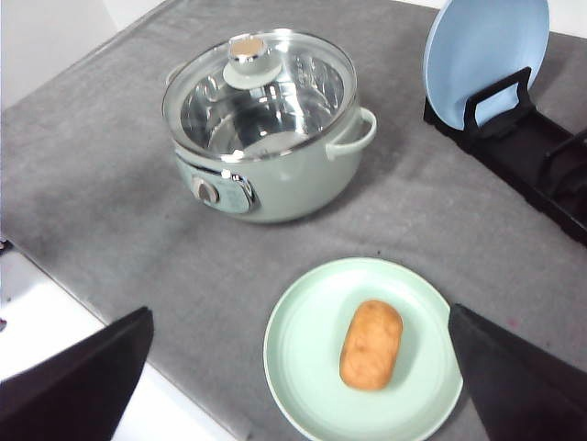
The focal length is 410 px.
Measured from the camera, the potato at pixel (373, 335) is 39.1 centimeters away.
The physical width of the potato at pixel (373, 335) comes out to 4.9 centimeters.
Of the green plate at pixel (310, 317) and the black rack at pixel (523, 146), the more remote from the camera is the black rack.
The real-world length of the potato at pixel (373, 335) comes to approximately 8.6 centimeters.
